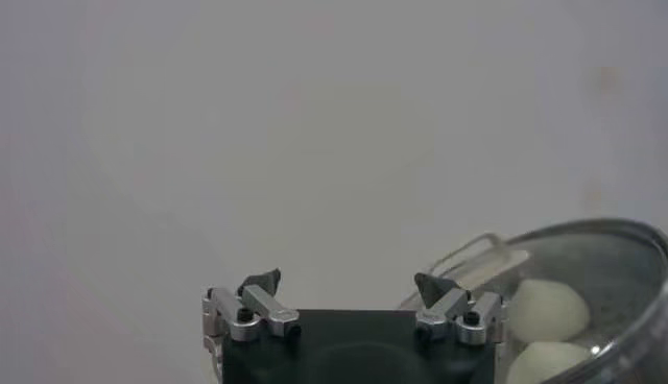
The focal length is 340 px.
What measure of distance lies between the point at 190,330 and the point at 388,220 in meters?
0.426

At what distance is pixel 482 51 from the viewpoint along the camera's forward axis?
25.56 inches

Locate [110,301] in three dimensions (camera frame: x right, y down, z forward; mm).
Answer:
(-425, 202, 641)

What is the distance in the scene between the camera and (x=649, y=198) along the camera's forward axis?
0.655m

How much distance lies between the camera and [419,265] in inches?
25.77

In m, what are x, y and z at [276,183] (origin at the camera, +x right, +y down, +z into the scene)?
(-0.115, -0.020, 0.662)

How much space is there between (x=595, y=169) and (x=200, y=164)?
762 millimetres

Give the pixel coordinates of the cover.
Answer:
[616, 252]

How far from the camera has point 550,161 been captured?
666mm

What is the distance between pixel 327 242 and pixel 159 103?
42.2cm

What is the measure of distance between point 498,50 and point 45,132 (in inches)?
34.91

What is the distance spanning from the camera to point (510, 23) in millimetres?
654

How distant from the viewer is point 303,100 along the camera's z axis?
0.672m

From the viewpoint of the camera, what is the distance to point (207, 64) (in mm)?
666

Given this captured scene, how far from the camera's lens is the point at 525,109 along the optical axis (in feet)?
2.185
